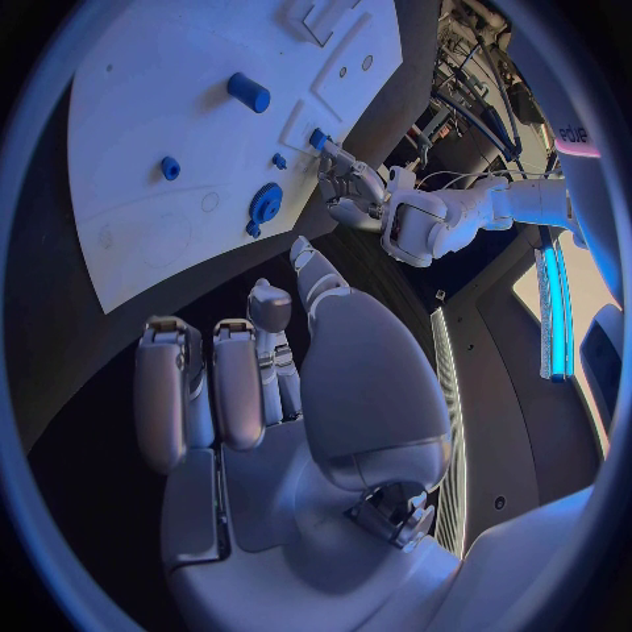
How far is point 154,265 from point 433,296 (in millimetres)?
3185

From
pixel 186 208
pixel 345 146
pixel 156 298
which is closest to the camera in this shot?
pixel 186 208

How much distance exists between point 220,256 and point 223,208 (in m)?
0.09

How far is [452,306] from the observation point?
2349 mm

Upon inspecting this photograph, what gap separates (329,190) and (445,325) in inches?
112.16

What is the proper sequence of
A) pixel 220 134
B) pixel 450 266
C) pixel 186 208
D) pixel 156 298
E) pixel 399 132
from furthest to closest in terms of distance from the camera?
pixel 450 266, pixel 399 132, pixel 156 298, pixel 186 208, pixel 220 134

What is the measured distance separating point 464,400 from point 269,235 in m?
2.26

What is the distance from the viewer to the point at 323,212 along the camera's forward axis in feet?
1.75

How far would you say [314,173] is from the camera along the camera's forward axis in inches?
12.16

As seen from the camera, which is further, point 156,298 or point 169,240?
point 156,298

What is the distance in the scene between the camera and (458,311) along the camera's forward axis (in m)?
2.19

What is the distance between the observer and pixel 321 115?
0.622ft

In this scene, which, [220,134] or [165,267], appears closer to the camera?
[220,134]

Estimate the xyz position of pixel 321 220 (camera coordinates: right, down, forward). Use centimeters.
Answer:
(3.7, -26.1, 58.6)

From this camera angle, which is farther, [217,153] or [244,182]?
[244,182]

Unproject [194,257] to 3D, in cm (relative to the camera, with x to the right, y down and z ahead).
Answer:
(-16.6, -6.5, 21.7)

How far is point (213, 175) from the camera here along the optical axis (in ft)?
0.50

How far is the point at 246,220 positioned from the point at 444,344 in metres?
2.75

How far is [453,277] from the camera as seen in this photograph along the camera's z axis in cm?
226.4

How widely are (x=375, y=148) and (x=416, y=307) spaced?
7.284ft

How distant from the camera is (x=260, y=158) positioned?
18.6 cm

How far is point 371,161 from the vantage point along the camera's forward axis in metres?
0.49

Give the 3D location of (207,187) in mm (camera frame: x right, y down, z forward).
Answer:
(-114, -111, 157)
